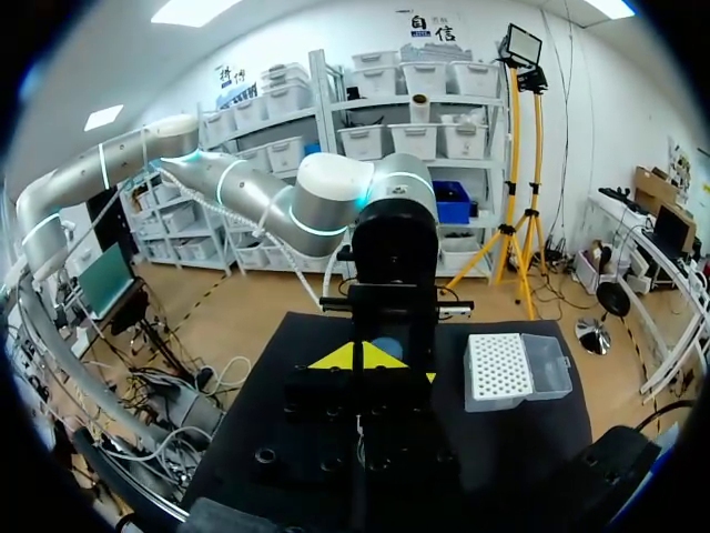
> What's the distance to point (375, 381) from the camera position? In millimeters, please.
About 76 mm.
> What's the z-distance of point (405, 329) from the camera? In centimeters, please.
Point (405, 329) sits about 18.5 cm away.
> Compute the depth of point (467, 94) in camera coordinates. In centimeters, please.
Depth: 104.3 cm.
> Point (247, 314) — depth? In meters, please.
Estimated at 1.715 m.
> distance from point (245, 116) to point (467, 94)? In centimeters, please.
Roughly 158.5 cm in a straight line.
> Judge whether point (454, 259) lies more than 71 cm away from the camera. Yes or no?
yes
